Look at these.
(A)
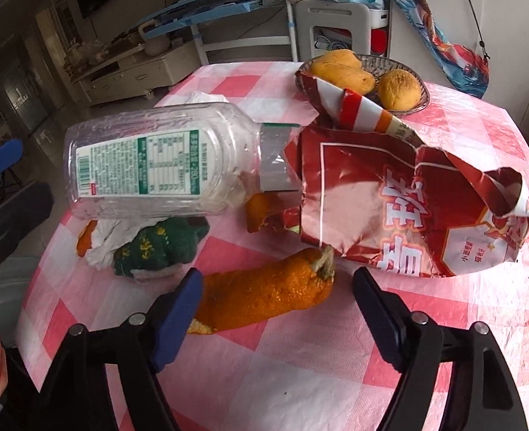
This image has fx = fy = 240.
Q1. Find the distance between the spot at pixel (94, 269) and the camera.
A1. around 15.0 centimetres

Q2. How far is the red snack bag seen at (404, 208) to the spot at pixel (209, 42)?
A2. around 160.3 centimetres

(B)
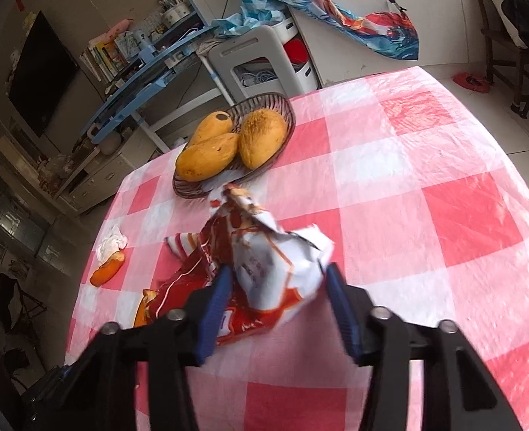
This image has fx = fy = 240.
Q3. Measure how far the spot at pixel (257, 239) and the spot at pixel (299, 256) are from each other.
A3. around 2.1 centimetres

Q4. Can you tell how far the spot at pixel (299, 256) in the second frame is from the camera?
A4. around 10.3 centimetres

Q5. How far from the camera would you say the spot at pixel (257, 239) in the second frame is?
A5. around 10.6 centimetres

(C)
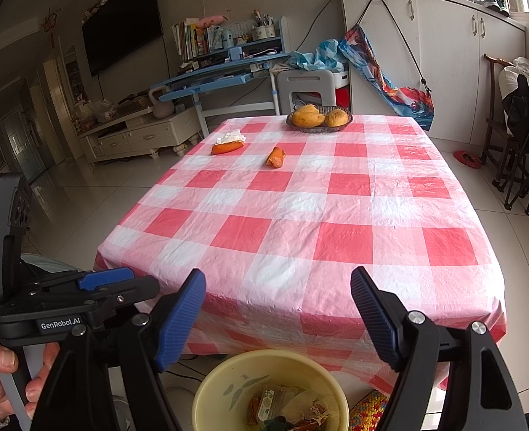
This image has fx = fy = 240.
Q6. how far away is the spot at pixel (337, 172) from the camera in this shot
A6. around 32.9 centimetres

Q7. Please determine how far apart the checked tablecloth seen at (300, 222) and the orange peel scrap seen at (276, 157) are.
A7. around 14.7 centimetres

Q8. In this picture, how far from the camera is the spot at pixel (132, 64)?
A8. around 160.3 centimetres

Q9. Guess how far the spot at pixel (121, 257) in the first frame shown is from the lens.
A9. around 12.3 centimetres

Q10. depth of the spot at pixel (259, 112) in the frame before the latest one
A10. around 21.8 centimetres

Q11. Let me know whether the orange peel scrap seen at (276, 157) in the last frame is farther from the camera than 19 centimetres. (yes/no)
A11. yes

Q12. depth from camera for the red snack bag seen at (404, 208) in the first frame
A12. around 10.2 centimetres

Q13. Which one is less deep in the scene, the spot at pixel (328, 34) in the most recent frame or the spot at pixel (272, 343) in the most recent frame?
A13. the spot at pixel (272, 343) in the most recent frame

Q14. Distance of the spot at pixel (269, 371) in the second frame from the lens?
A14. around 11.3 centimetres

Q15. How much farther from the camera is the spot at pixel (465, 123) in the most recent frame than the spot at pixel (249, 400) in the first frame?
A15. 83.0 centimetres

